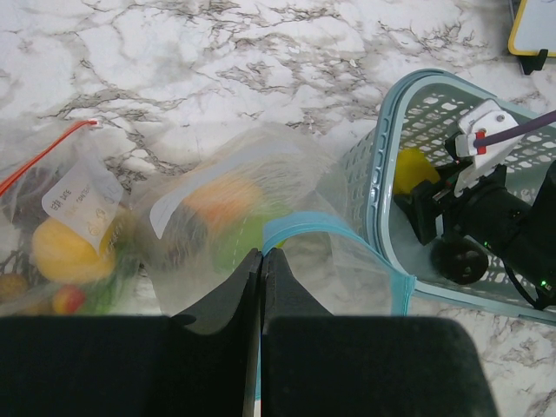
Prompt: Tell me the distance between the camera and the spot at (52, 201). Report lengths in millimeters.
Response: 255 mm

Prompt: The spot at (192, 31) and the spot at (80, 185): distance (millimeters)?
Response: 251 mm

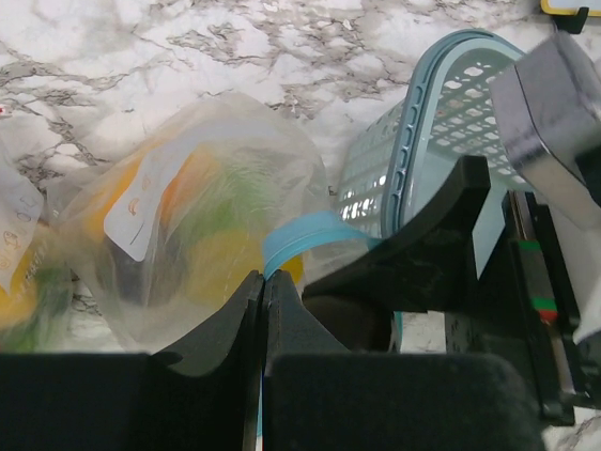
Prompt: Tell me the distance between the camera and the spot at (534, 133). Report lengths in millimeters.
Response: 103 mm

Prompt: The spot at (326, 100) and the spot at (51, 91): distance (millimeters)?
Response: 259 mm

